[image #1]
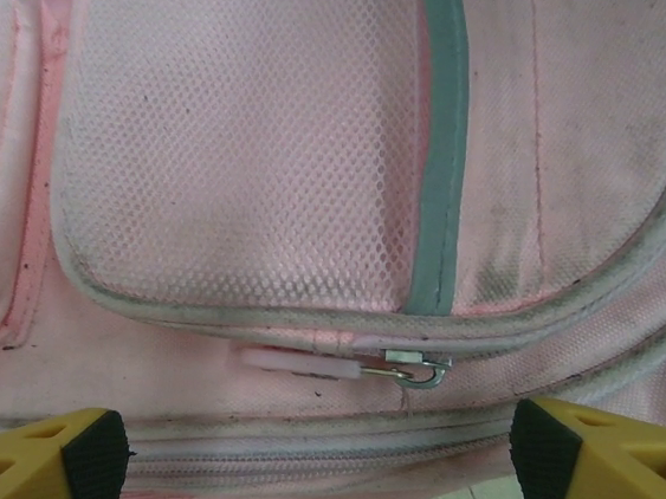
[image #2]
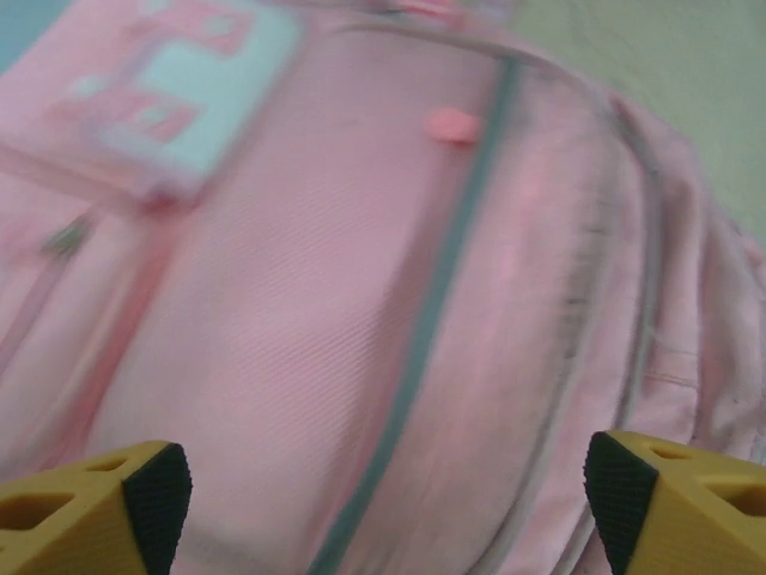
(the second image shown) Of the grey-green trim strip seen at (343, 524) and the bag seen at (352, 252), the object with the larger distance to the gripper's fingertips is the bag.
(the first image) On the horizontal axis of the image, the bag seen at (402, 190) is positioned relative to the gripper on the right.
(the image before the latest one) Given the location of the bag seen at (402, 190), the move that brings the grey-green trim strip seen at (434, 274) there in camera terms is 0.2 inches left, 0.7 inches up and 0.2 inches forward.
